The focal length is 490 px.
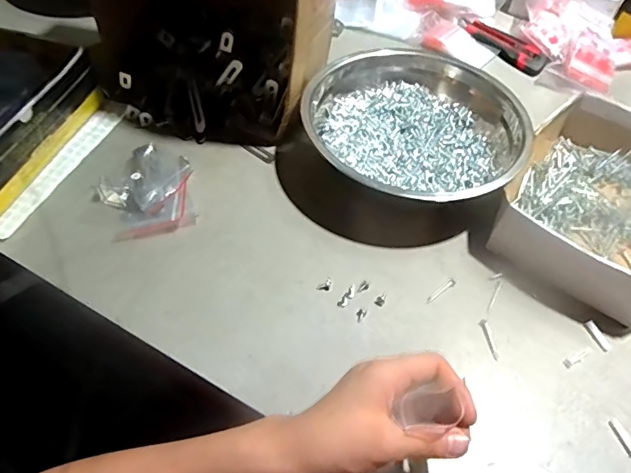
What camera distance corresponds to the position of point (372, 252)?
0.507 meters

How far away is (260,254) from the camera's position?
0.489 metres

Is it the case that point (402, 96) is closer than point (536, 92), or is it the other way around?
point (402, 96)

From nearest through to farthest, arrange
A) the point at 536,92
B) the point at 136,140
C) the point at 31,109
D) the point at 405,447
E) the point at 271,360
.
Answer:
the point at 405,447
the point at 271,360
the point at 31,109
the point at 136,140
the point at 536,92

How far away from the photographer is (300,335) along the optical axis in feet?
1.461

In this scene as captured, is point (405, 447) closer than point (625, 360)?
Yes

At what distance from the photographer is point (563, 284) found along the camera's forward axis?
1.622 feet

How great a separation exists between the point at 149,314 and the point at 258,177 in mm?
195

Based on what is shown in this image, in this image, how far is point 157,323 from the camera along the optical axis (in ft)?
1.444

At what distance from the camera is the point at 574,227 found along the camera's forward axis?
20.83 inches

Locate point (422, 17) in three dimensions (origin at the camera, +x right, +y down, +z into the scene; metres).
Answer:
(0.163, -0.335, 0.750)

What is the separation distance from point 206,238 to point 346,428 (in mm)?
252

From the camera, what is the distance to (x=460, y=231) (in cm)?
52.6

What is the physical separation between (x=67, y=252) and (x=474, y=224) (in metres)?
0.410

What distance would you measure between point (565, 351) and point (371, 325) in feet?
0.586

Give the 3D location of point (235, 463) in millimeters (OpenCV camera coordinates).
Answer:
(-53, 150, 325)

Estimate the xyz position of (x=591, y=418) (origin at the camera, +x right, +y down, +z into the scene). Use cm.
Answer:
(23.2, 15.3, 41.3)

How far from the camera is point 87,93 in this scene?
1.861 feet

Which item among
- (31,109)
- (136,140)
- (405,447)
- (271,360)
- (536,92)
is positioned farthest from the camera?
(536,92)

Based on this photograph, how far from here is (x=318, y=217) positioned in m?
0.563

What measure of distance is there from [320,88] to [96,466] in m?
0.423

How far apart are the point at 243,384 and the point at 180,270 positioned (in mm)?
129

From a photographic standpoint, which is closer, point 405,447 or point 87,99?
point 405,447
